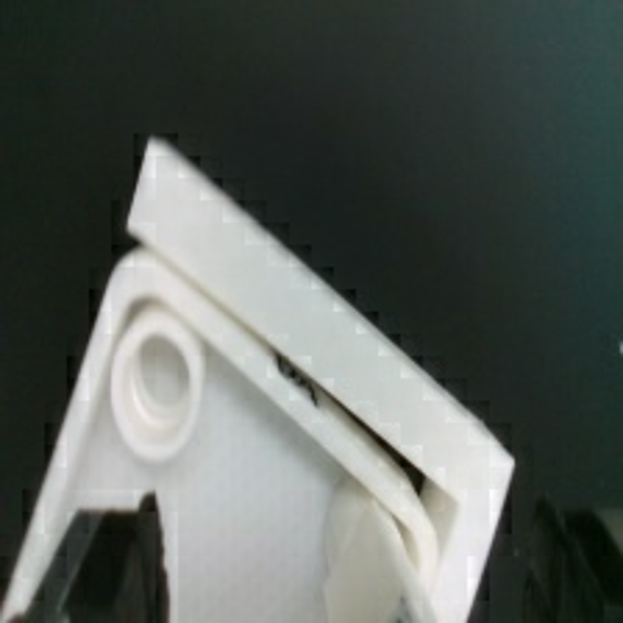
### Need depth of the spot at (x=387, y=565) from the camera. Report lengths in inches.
6.2 inches or so.

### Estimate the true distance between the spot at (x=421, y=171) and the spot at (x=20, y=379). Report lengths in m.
~0.184 meters

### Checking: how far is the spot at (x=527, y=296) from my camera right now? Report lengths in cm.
Roughly 22.1 centimeters from the viewpoint.

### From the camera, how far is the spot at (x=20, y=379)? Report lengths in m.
Its depth is about 0.187 meters.

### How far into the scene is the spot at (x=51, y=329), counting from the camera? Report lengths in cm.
It's 18.8 centimeters away.

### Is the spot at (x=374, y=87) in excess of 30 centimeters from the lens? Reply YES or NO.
NO

